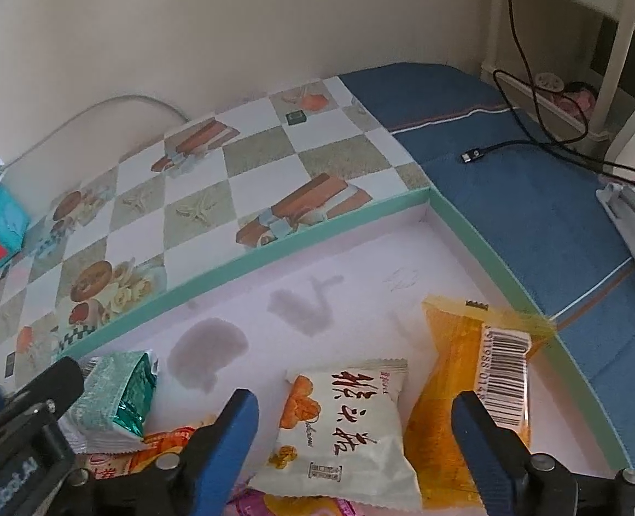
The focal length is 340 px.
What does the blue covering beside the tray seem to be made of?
It seems to be made of fabric.

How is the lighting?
The scene is lit softly and fairly evenly, without harsh shadows.

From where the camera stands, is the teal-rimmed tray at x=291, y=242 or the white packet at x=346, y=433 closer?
the white packet

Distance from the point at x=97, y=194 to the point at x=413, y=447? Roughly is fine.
roughly 409 mm

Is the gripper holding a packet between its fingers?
No, the fingers are open and not gripping a packet.

